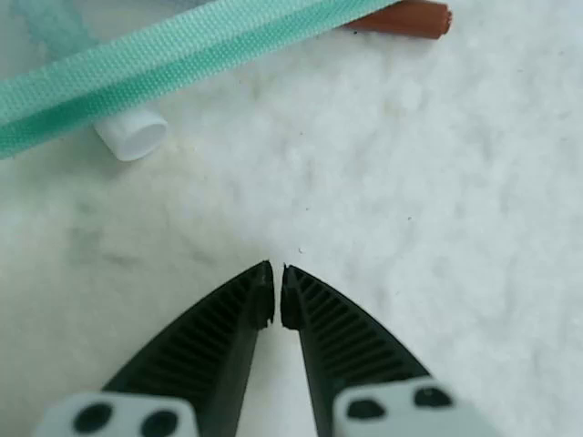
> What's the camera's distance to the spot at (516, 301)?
16.0 centimeters
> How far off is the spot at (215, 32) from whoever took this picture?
11.1 centimeters
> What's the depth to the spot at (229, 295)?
11.8 centimeters
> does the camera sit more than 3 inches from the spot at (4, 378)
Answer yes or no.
yes
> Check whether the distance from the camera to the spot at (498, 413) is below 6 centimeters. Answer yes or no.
no
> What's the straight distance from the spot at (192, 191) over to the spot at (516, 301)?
13.1 centimeters
